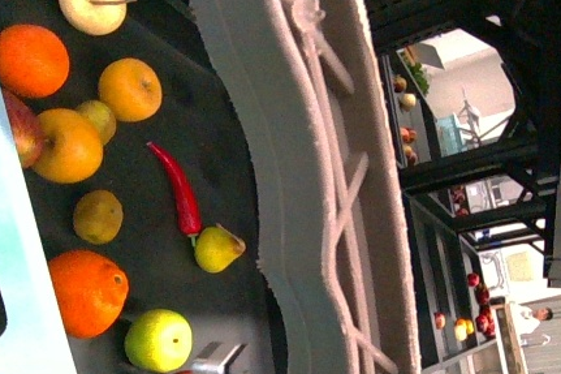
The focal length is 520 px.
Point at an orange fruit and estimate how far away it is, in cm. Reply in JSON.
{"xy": [29, 55], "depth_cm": 53.8}
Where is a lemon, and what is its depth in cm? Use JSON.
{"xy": [98, 211], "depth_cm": 60.3}
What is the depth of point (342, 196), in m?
0.064
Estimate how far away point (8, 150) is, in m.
0.205
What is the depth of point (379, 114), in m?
0.066
